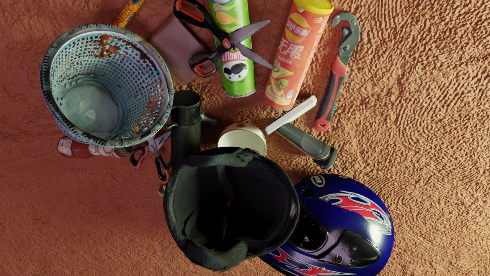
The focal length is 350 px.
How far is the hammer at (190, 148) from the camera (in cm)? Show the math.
Edges: (215, 116), (159, 194)
Real span across the line of sight ≈ 24.5 cm
Apparent span = √((215 - 159)² + (194 - 116)²) = 96 px
Depth = focal length × real span / apparent span = 350 × 24.5 / 96 = 89.3 cm
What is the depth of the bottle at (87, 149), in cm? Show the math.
Edges: (58, 141), (113, 154)
Real span across the line of sight ≈ 13.5 cm
Apparent span = √((113 - 58)² + (154 - 141)²) = 57 px
Depth = focal length × real span / apparent span = 350 × 13.5 / 57 = 82.9 cm
